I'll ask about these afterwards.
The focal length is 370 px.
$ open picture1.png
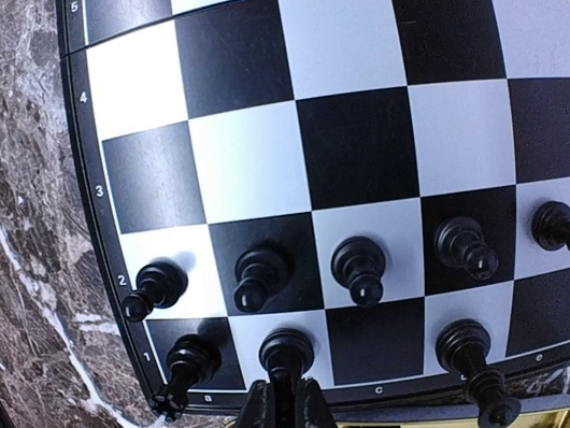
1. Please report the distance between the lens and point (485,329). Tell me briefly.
Point (485,329) is at a depth of 104 millimeters.
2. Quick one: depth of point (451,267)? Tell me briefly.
The photo places point (451,267) at a depth of 99 millimeters.
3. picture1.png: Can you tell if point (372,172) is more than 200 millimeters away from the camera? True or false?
false
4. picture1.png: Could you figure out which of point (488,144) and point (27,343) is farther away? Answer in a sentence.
Between point (488,144) and point (27,343), the object deeper in the scene is point (27,343).
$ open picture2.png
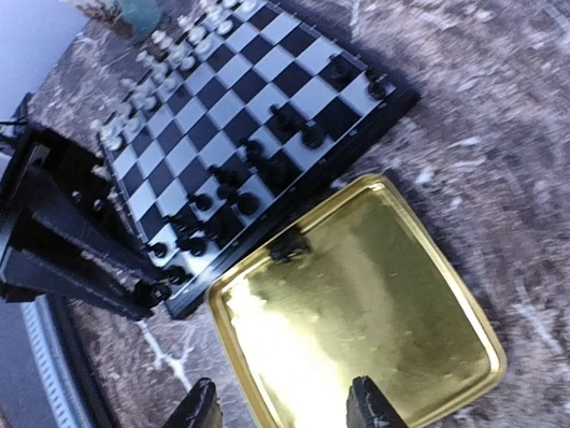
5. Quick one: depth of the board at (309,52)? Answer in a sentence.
The board at (309,52) appears at a camera distance of 312 millimeters.
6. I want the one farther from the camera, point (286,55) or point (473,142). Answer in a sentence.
Between point (286,55) and point (473,142), the more distant from the lens is point (286,55).
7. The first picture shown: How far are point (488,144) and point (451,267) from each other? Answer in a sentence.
The real-world distance between point (488,144) and point (451,267) is approximately 37 millimeters.
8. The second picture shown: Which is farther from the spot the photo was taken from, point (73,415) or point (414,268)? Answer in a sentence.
Comparing how far point (73,415) and point (414,268) are from the camera, the farther is point (73,415).
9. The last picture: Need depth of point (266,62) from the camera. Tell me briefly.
The photo places point (266,62) at a depth of 331 millimeters.
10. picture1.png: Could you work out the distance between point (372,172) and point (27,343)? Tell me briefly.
The straight-line distance between point (372,172) and point (27,343) is 187 millimeters.
